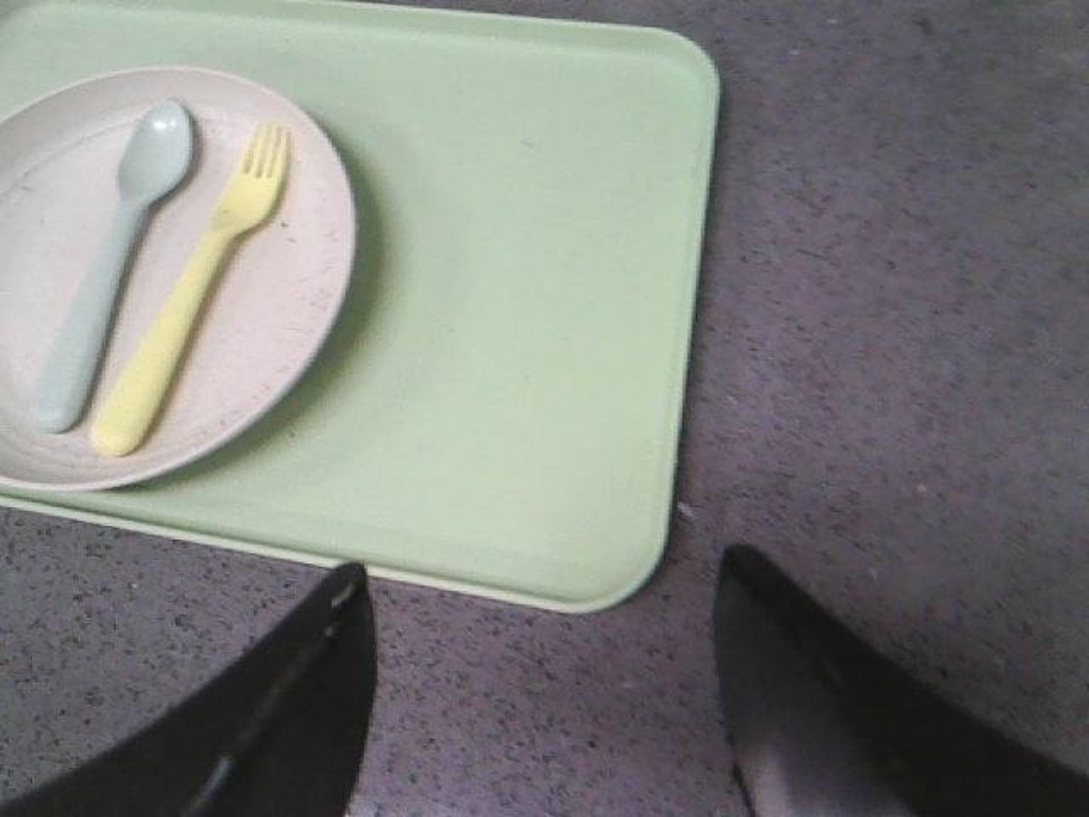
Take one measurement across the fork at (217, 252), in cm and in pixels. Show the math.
Real size ~ 15.9 cm
Opposite edges: (106, 455), (287, 127)
Apparent size = sqrt((287 - 106)**2 + (455 - 127)**2) = 375 px
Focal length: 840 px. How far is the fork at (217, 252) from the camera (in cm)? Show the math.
Depth = focal length * real size / apparent size = 840 * 15.9 / 375 = 35.6 cm
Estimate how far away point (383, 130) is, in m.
0.390
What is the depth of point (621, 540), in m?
0.307
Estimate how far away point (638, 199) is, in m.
0.367
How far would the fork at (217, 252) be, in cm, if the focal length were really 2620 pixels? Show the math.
Depth = focal length * real size / apparent size = 2620 * 15.9 / 375 = 111.1 cm
